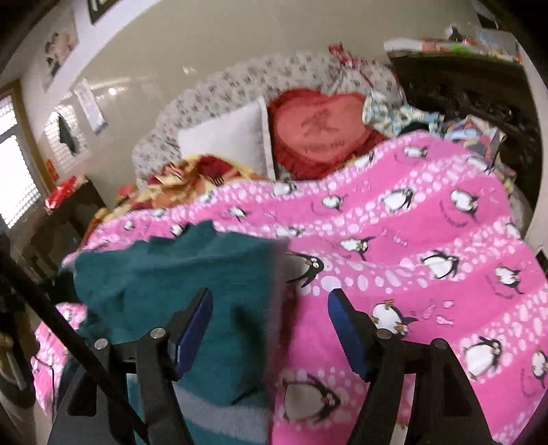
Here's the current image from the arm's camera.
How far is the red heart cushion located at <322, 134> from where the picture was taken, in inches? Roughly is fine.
23 in
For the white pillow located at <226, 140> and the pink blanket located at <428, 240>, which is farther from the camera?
The white pillow
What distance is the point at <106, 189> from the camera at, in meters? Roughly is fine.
1.43 m
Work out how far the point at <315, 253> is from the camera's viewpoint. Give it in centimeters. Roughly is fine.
23 cm
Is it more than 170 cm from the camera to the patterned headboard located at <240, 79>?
Nope
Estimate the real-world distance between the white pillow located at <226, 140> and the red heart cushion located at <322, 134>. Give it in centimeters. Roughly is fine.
34 cm
